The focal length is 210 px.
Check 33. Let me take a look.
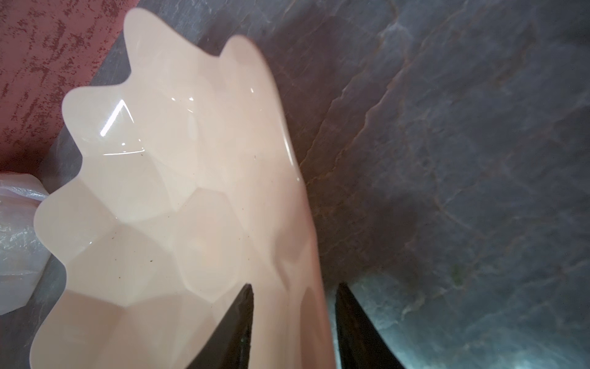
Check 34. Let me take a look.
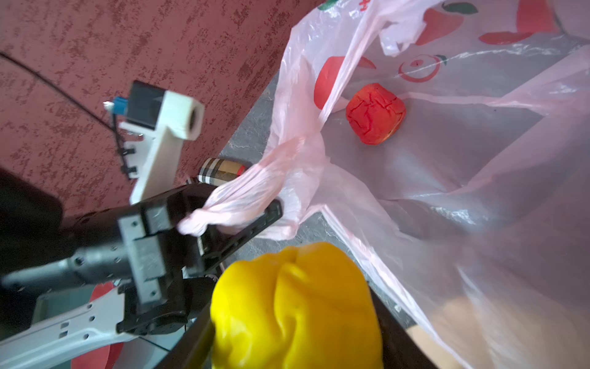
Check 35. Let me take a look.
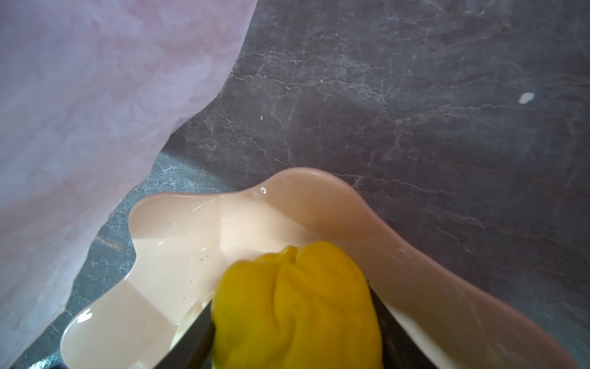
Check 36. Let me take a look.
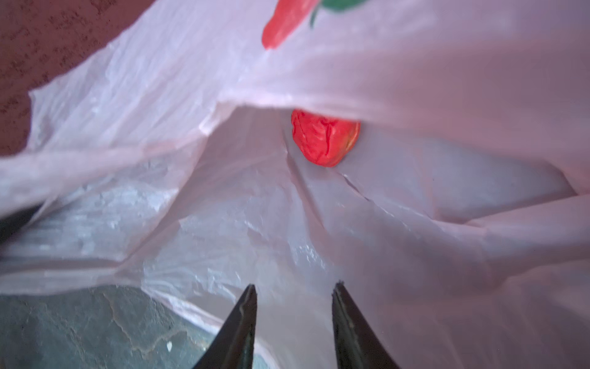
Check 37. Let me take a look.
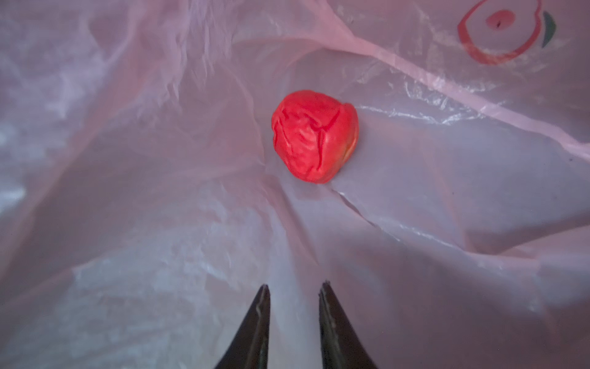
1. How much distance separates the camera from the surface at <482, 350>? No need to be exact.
~13 centimeters
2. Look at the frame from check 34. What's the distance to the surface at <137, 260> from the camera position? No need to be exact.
~13 centimeters
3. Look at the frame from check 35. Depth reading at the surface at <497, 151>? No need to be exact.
~13 centimeters
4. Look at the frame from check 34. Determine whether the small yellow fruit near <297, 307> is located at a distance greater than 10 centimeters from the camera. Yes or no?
no
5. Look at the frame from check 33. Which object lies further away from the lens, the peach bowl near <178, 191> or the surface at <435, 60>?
the peach bowl near <178, 191>
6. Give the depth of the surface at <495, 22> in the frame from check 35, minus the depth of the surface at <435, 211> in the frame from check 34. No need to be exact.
-12 centimeters
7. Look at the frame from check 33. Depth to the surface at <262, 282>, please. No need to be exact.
~13 centimeters
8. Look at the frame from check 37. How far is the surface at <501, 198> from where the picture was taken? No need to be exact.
~16 centimeters
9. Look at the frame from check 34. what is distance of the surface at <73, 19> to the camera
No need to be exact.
~32 centimeters
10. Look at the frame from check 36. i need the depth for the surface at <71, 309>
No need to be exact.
~24 centimeters
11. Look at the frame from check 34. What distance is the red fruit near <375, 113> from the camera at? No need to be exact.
~26 centimeters
